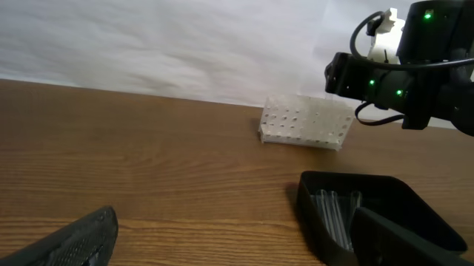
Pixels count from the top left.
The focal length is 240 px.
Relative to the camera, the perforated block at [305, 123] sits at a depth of 49 centimeters.
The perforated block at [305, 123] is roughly 10 centimeters across.
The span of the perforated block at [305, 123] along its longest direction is 19 centimeters.
